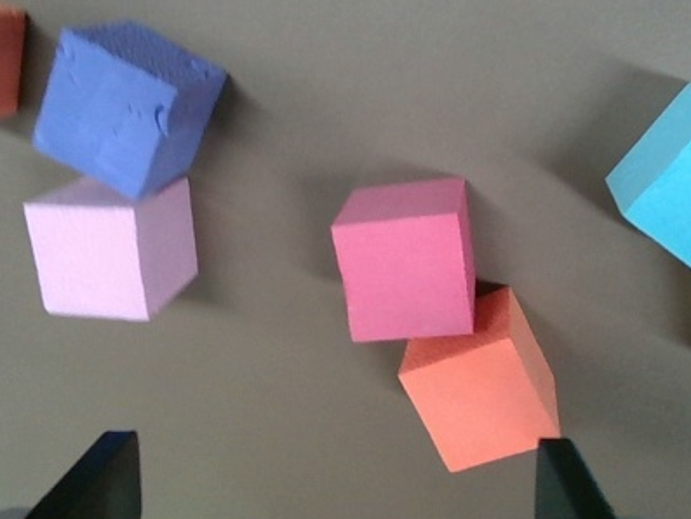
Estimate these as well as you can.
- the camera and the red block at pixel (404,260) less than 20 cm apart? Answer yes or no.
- No
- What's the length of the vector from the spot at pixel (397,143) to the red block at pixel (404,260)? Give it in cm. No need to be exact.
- 7 cm
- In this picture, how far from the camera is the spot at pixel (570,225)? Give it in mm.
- 347 mm
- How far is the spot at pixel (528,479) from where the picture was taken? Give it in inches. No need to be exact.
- 16 in
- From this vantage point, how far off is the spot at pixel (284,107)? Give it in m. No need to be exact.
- 0.36 m
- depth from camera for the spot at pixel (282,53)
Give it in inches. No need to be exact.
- 14 in
